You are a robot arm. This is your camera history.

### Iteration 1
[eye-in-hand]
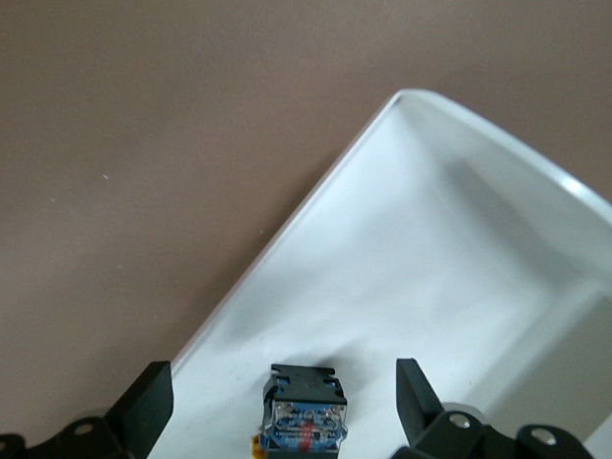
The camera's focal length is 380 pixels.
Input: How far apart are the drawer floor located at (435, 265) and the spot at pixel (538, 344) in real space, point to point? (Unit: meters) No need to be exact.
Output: 0.07
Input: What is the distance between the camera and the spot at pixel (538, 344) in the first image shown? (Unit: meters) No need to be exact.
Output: 0.20

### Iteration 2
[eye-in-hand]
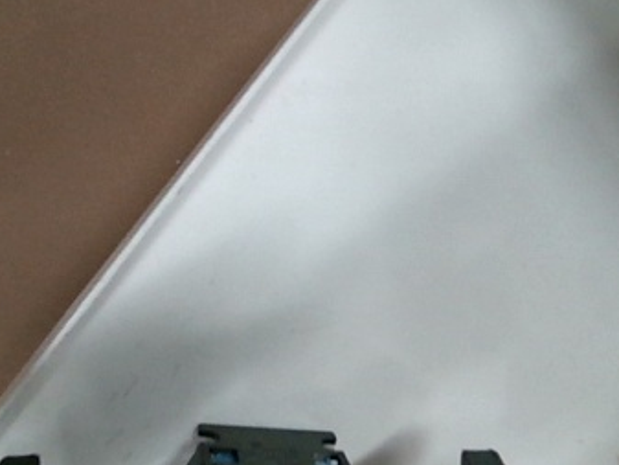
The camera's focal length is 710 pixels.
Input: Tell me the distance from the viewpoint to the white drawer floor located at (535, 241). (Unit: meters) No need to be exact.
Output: 0.17
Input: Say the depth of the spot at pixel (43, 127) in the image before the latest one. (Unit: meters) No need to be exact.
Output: 0.23
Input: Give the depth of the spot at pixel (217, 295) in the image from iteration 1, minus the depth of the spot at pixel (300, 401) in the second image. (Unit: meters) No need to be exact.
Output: 0.10
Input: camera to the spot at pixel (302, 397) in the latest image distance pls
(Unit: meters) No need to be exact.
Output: 0.17
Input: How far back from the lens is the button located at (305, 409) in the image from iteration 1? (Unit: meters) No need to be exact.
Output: 0.16
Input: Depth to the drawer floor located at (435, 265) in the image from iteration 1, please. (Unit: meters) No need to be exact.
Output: 0.19
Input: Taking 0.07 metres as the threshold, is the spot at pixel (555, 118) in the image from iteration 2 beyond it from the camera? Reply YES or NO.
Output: YES
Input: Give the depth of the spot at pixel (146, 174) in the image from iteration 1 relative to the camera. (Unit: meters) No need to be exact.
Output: 0.24
